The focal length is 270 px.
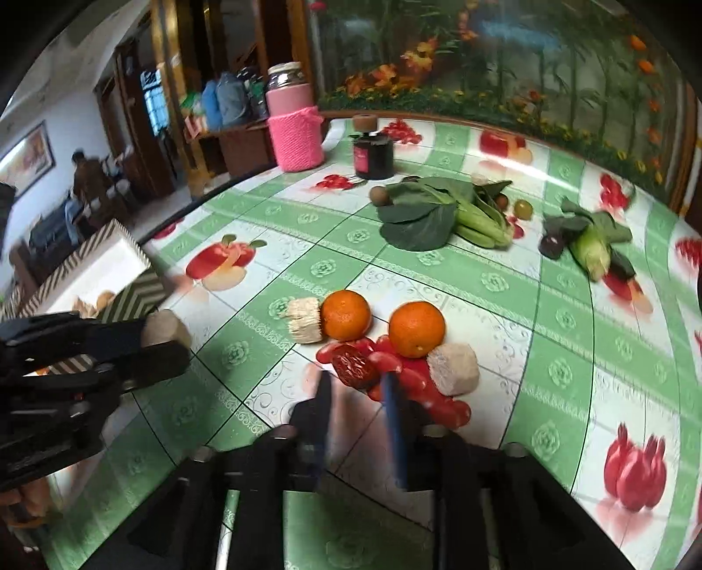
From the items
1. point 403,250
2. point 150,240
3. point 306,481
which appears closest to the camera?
point 306,481

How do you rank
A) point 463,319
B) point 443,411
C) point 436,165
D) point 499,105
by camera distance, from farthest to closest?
point 499,105 > point 436,165 > point 463,319 > point 443,411

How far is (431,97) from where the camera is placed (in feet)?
2.776

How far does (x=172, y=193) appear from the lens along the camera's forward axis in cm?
276.3

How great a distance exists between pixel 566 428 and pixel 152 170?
13.062 feet

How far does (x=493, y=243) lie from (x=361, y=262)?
0.398ft

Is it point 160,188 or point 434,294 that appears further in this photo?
point 160,188

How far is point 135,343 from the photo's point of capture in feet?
0.376

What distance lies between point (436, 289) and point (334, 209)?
0.157 meters

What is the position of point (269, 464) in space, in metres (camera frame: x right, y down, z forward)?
(-0.023, 0.042, 0.063)

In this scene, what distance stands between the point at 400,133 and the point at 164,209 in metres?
3.121

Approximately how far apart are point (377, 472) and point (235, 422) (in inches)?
3.28

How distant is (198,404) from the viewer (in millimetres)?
143

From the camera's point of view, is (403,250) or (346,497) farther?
(403,250)

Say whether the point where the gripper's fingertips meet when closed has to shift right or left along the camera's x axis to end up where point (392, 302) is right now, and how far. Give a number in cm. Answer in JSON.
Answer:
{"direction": "right", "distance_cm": 2.6}

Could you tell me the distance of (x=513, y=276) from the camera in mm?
197

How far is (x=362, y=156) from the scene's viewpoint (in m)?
0.319

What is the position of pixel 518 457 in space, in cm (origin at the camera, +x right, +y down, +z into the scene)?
(4.9, 4.3, 6.0)

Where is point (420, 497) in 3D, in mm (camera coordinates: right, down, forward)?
(32, 89, 104)

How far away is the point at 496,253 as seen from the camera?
0.716 ft

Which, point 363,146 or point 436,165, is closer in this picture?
point 363,146

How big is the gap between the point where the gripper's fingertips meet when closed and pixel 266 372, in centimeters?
6.1

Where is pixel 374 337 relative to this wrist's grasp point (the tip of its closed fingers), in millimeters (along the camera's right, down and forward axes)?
(12, -20, 40)

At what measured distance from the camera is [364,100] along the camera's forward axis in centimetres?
95.8

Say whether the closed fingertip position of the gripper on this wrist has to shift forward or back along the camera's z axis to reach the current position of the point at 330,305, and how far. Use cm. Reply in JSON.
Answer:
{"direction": "forward", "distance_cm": 2.8}

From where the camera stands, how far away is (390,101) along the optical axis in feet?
3.002

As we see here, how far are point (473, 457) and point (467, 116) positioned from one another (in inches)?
48.05
